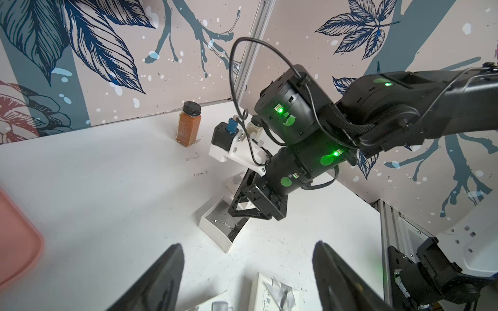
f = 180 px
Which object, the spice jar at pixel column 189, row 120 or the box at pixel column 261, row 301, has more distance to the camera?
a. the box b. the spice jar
b.
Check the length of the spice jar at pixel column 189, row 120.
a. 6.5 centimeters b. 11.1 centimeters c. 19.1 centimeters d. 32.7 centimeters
b.
